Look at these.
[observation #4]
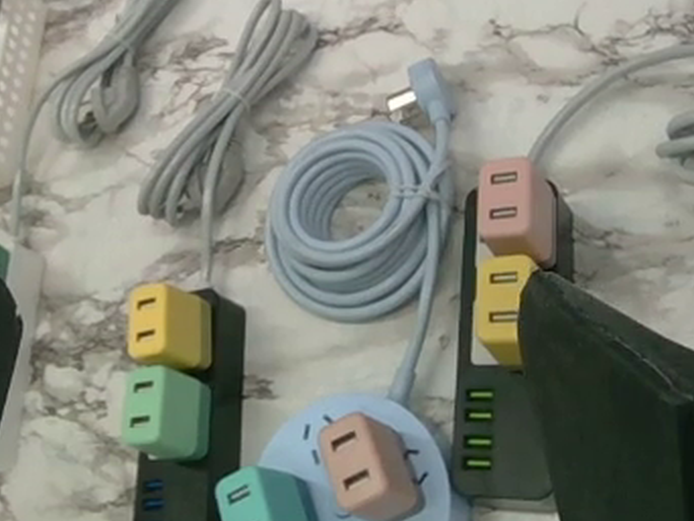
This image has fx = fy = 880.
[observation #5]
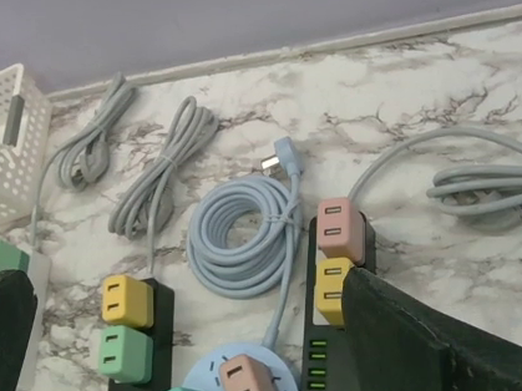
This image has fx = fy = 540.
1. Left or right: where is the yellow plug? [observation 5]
Left
